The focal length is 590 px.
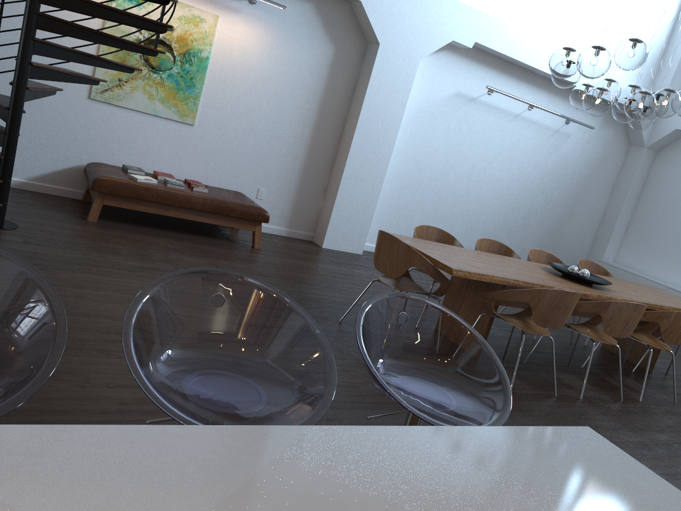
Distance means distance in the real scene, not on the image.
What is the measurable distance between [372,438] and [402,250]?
312cm

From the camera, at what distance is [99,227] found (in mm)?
5448

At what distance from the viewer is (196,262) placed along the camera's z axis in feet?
17.2

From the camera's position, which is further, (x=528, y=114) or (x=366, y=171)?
(x=528, y=114)

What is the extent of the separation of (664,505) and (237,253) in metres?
5.00

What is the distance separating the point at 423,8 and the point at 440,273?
13.4 ft

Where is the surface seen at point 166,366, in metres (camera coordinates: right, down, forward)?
(-0.42, 0.27, 1.43)

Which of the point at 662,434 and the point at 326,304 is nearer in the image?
the point at 662,434

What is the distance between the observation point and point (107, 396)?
2738 mm

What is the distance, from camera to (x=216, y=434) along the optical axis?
1102 mm

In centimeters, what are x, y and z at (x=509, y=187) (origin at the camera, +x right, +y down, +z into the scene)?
(254, -103, 890)

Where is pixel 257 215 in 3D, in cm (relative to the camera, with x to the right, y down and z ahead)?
(-89, -42, 627)

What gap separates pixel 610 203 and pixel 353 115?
5206mm

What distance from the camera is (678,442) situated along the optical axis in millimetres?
4283

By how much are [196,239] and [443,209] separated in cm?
387

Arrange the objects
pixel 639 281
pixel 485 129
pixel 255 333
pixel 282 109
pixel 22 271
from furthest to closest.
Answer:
1. pixel 639 281
2. pixel 485 129
3. pixel 282 109
4. pixel 255 333
5. pixel 22 271

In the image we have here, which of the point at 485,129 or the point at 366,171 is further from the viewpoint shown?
the point at 485,129

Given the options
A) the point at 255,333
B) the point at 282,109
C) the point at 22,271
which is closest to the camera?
the point at 22,271

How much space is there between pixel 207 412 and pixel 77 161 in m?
5.63

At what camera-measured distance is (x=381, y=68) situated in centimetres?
705

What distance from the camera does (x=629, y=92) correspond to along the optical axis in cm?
501

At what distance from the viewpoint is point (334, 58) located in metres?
7.07

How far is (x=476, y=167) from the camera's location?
8512 mm
